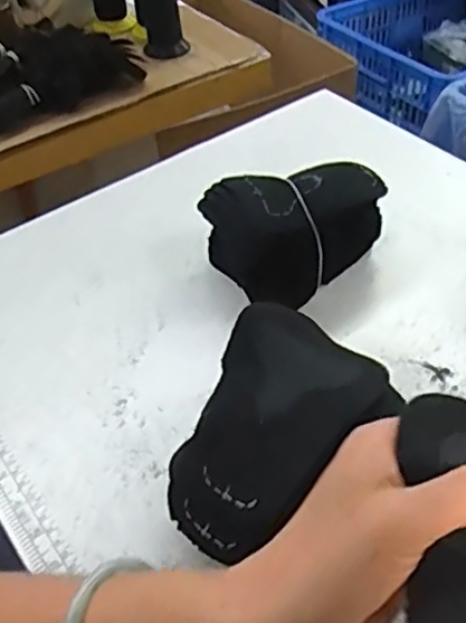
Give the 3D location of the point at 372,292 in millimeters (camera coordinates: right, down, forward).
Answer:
(118, -16, 565)

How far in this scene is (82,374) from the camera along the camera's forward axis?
523 mm

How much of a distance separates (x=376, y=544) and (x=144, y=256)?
41.0 centimetres

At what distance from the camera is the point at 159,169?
2.271ft

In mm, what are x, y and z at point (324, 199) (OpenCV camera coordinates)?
(74, -90, 533)

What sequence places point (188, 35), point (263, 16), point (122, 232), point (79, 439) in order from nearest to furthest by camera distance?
point (79, 439) → point (122, 232) → point (188, 35) → point (263, 16)

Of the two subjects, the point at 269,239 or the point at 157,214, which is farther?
the point at 157,214

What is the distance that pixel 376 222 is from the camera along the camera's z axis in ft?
1.842

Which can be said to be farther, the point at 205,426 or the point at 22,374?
the point at 22,374

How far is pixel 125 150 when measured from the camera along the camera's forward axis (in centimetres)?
81.7

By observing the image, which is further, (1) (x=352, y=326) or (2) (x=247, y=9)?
(2) (x=247, y=9)

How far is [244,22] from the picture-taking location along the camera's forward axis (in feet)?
4.628

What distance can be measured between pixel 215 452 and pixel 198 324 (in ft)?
0.530

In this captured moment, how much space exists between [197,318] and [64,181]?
0.334 metres

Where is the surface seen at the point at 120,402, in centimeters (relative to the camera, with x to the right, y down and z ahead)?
(-8.2, 6.5, 50.3)

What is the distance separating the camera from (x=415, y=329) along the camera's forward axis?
1.764ft

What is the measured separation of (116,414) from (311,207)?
216 mm

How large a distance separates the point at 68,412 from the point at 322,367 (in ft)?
0.644

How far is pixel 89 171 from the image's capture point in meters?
0.807

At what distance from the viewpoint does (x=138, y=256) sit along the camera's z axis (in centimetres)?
60.2

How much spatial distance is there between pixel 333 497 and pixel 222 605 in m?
0.056

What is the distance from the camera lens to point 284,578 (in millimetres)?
247

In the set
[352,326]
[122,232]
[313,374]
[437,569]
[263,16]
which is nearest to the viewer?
[437,569]
